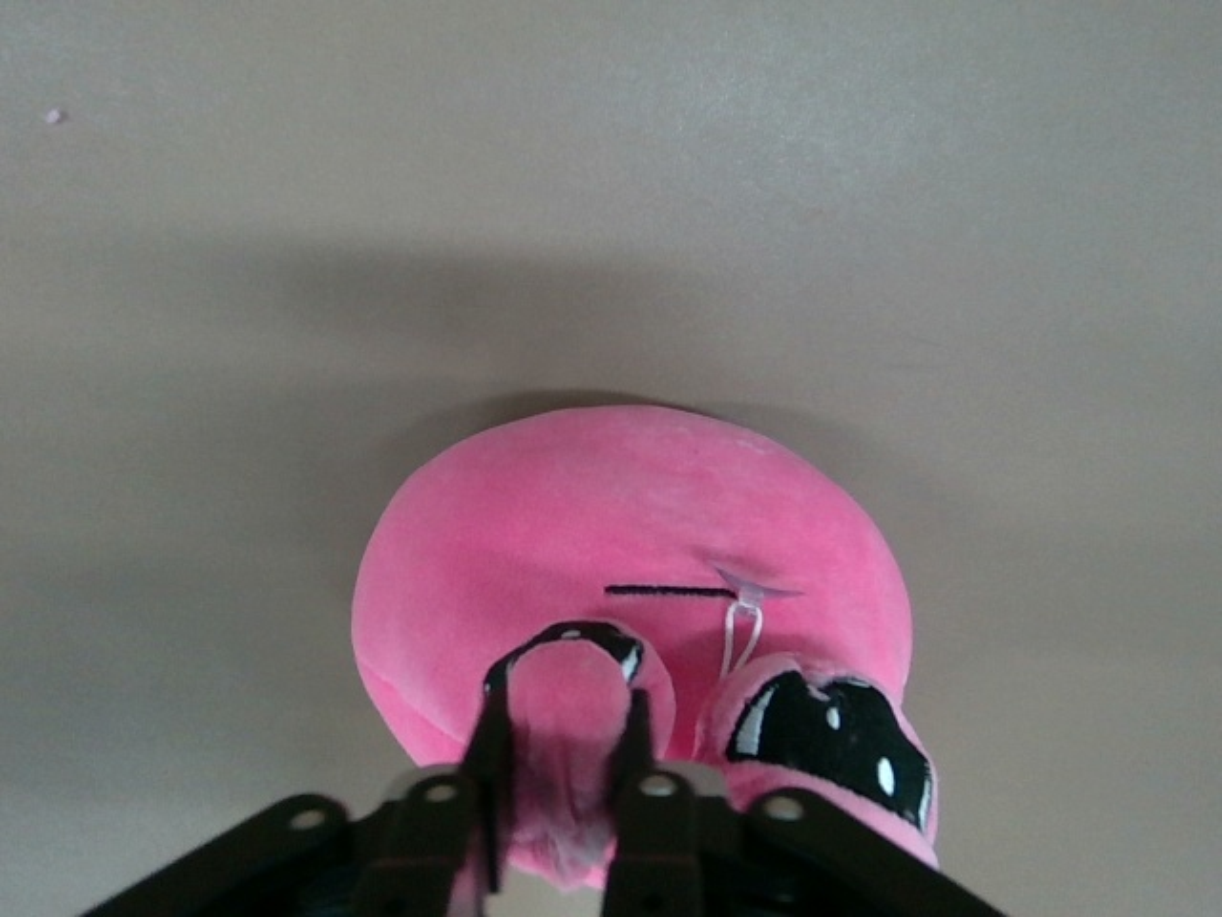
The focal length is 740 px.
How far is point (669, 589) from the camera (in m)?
0.227
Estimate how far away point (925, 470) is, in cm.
30.7
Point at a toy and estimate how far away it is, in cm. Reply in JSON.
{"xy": [583, 554], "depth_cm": 23.6}
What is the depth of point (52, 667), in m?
0.351
